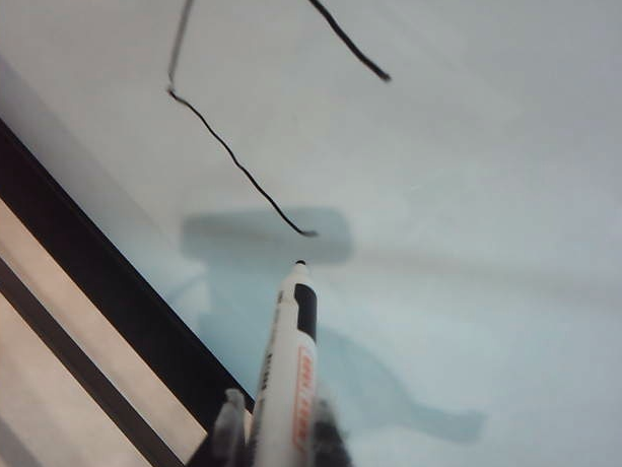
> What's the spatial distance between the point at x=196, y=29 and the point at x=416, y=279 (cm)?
Best guess: 13.0 cm.
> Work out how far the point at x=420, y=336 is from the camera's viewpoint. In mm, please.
Maybe 186 mm.
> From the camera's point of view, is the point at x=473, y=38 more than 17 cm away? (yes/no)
no
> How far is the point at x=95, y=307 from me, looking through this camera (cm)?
31.5 cm, roughly.
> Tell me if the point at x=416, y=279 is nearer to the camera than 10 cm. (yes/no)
no
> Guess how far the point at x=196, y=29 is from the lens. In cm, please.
Depth: 18.3 cm.
